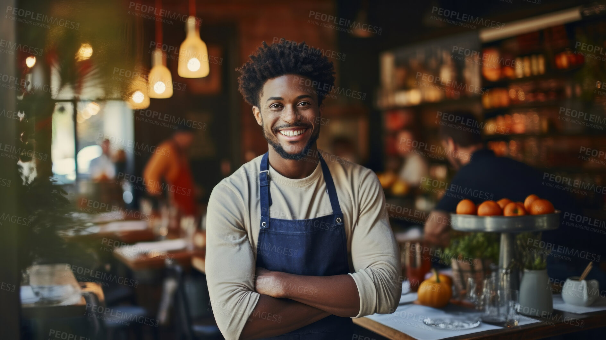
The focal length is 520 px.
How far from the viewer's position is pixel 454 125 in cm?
333

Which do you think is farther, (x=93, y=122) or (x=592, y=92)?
(x=592, y=92)

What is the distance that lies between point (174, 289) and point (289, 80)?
110 inches

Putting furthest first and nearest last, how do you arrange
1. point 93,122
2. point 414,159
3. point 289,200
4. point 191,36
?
point 414,159
point 191,36
point 93,122
point 289,200

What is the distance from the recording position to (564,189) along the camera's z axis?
341 cm

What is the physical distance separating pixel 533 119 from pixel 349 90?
276 cm

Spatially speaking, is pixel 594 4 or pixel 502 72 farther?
pixel 502 72

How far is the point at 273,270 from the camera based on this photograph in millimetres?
1799

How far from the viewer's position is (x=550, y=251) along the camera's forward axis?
2.60 meters

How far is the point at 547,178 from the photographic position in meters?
3.83

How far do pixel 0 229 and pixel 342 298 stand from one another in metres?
1.36

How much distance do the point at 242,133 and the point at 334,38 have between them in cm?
179

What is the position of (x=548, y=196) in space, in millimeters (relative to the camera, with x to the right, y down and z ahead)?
(1403, 152, 2971)

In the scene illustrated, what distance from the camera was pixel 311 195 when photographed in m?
1.86

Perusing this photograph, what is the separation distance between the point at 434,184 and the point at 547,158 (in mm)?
1557

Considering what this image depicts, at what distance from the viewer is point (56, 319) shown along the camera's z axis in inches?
93.0

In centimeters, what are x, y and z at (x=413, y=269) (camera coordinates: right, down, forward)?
(56, 50, 262)

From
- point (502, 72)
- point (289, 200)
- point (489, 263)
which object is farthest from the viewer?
point (502, 72)

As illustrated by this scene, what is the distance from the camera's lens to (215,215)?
1.77 meters

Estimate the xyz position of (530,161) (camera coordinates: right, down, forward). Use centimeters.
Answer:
(215, -8, 493)

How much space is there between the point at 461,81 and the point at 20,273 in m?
5.00

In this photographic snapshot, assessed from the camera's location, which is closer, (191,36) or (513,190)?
(513,190)

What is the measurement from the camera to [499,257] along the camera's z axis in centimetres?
226
